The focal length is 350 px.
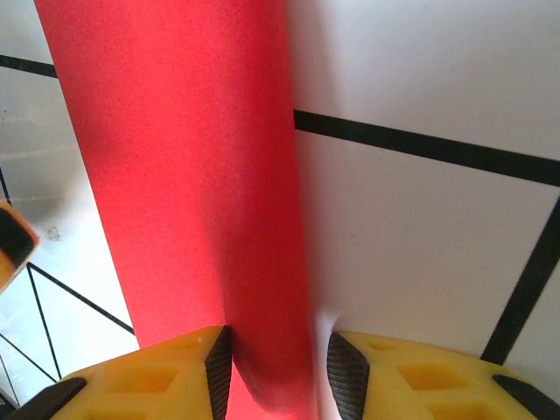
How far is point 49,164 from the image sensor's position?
0.123 metres

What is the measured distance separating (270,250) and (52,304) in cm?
15.0

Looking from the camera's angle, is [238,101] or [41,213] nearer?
[238,101]

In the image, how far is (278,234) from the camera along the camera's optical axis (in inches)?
3.03

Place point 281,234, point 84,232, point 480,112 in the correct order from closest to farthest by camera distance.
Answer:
point 480,112 → point 281,234 → point 84,232

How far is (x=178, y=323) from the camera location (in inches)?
4.60

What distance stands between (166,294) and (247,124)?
0.234ft

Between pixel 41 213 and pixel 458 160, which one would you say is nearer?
pixel 458 160

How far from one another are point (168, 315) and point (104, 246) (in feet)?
0.113

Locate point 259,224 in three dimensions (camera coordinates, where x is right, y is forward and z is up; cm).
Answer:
(-0.5, 7.7, -0.2)

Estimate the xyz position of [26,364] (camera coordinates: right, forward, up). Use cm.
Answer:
(-17.8, 24.1, -10.6)

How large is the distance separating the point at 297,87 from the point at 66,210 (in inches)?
4.20

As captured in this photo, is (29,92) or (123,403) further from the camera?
(29,92)

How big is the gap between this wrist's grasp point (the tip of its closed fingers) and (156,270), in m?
0.049

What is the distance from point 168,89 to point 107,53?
0.90 inches

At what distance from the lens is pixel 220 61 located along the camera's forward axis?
0.216ft

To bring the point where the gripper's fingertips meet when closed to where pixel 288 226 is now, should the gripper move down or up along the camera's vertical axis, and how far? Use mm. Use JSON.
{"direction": "up", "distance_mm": 32}

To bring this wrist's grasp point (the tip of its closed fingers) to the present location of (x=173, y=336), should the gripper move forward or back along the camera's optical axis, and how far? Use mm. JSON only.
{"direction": "forward", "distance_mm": 28}

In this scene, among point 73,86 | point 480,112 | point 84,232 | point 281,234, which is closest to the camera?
point 480,112

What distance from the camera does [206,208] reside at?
0.086 meters

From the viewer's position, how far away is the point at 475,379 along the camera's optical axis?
0.062m

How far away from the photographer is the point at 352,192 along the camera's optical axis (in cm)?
6.7

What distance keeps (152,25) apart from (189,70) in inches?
0.51

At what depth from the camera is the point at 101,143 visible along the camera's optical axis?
4.01 inches

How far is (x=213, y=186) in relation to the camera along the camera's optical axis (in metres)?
0.081

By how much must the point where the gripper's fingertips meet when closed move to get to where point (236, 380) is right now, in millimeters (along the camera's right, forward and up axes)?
(-15, 11, -16)

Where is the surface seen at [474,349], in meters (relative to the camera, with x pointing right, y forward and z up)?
(0.038, 0.066, -0.026)
